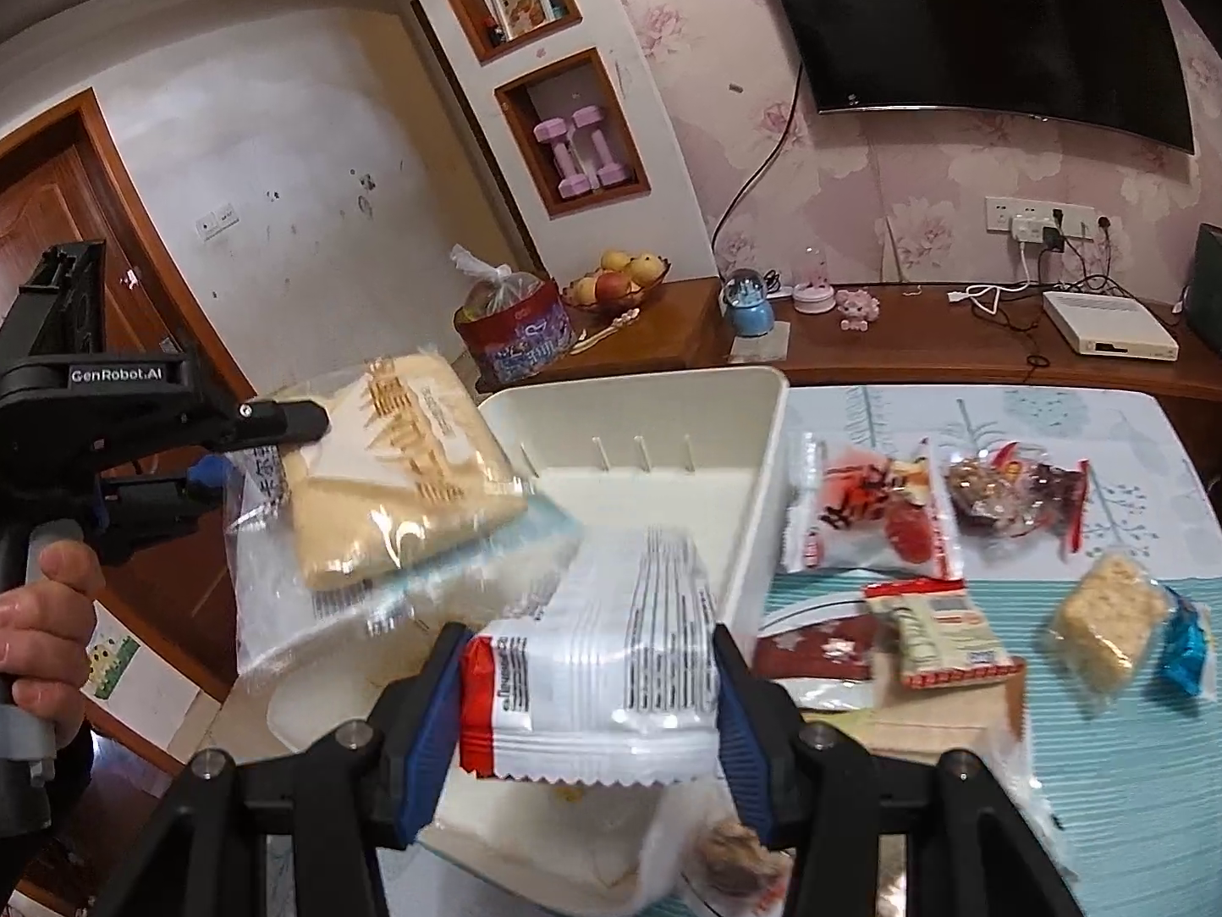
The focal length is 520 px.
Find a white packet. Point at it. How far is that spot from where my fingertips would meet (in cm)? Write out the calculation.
Where the fingertips would meet: at (588, 642), depth ~ 12.9 cm
White packet: at (608, 661), depth ~ 10.2 cm
Ahead = object depth - fingertip depth = 10.2 - 12.9 = -2.7 cm
Right of the fingertips ~ 0.4 cm
Down from the fingertips ~ -0.4 cm
Distance = sqrt(ahead**2 + right**2 + down**2) = sqrt((-2.7)**2 + 0.4**2 + (-0.4)**2) = 2.8 cm
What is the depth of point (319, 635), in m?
0.18
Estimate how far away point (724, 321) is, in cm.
110.8
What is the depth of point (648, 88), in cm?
88.0
